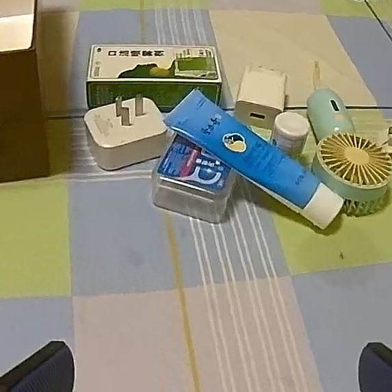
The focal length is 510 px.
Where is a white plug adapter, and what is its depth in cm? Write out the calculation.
Location: (120, 131)
Endpoints: (117, 101), (136, 163)
Apparent span = √((136 - 117)² + (163 - 101)²) = 65 px
Physical span ≈ 5.1 cm
Depth = focal length × physical span / apparent span = 510 × 5.1 / 65 = 40.0 cm
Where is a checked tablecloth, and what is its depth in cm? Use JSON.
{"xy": [161, 309], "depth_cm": 31.8}
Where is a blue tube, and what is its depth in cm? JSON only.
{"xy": [264, 159], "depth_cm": 36.8}
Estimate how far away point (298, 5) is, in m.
0.586
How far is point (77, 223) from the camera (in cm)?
35.2
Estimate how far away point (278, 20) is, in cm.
55.5
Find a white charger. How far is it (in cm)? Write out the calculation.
Location: (261, 98)
Endpoints: (237, 92), (285, 104)
Apparent span = √((285 - 237)² + (104 - 92)²) = 49 px
Physical span ≈ 4.2 cm
Depth = focal length × physical span / apparent span = 510 × 4.2 / 49 = 43.7 cm
